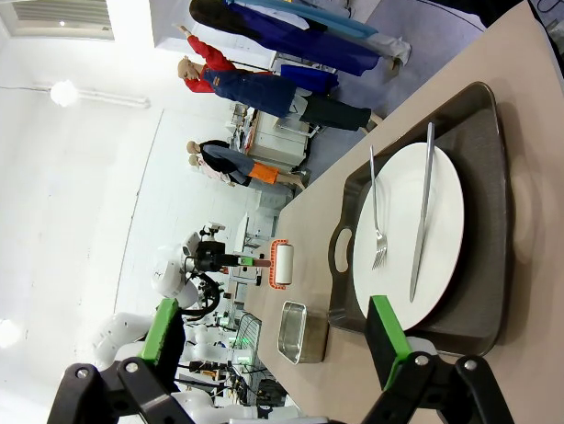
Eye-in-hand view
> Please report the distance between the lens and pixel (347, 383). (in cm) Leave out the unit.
50.7
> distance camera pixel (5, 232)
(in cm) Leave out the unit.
378.8
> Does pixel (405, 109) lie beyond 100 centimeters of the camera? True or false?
False
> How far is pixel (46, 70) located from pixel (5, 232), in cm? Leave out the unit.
246.6
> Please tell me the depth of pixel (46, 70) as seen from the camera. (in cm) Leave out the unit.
351.6
